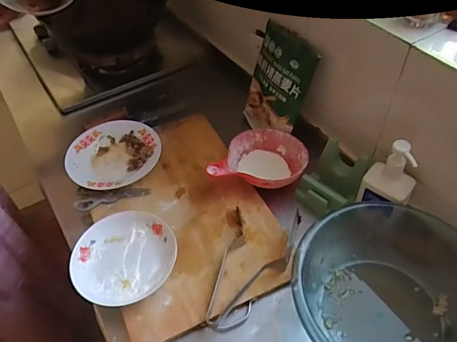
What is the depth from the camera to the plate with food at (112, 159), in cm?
91.6
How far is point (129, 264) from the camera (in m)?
0.718
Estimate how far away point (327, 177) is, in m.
0.758
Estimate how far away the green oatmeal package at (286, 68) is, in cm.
91.7
